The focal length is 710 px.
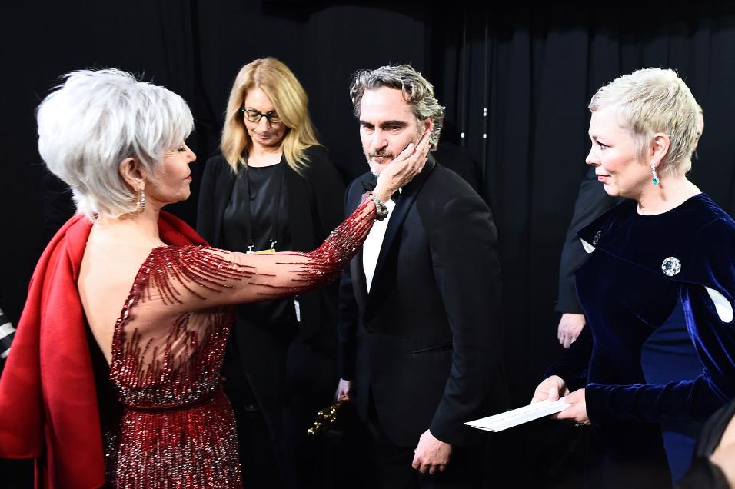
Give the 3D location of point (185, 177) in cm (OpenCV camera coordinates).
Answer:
(-42, -16, 165)

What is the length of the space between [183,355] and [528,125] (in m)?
2.46

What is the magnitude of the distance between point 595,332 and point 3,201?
291 cm

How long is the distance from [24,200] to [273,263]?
2361 mm

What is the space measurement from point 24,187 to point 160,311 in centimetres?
233

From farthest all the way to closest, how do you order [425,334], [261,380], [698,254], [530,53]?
[530,53]
[261,380]
[425,334]
[698,254]

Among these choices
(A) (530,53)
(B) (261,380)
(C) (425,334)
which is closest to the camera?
(C) (425,334)

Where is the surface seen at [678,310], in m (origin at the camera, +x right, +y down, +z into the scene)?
(0.67, 0.14, 1.54)

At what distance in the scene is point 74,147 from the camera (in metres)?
1.47

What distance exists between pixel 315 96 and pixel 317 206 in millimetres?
817

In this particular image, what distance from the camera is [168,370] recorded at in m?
1.57

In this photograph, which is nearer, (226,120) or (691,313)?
(691,313)

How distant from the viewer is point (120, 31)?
3.52 meters

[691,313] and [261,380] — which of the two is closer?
[691,313]

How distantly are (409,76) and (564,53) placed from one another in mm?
1625

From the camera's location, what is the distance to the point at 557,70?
3460mm

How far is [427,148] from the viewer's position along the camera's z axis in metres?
2.01

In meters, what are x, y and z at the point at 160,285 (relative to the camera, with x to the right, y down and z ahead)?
(-0.44, 0.09, 1.51)

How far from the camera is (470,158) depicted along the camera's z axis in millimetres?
3531

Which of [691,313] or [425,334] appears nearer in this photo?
[691,313]

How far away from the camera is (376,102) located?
6.84ft

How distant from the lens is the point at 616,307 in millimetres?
1644

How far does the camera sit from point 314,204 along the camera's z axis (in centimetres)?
309
